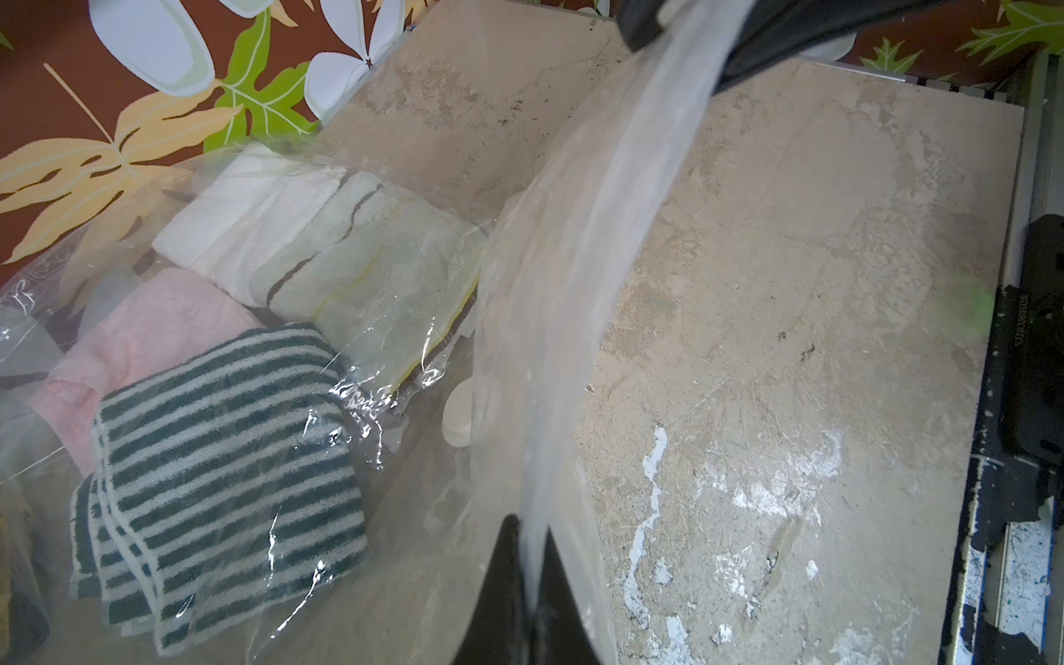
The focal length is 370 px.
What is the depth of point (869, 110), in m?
0.384
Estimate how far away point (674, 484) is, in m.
0.276
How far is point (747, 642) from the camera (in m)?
0.236
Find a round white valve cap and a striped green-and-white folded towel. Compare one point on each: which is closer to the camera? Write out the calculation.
Round white valve cap: pixel (456, 414), depth ≈ 31.6 cm
Striped green-and-white folded towel: pixel (218, 461), depth ≈ 26.7 cm
Depths: 26.7 < 31.6
Answer: striped green-and-white folded towel
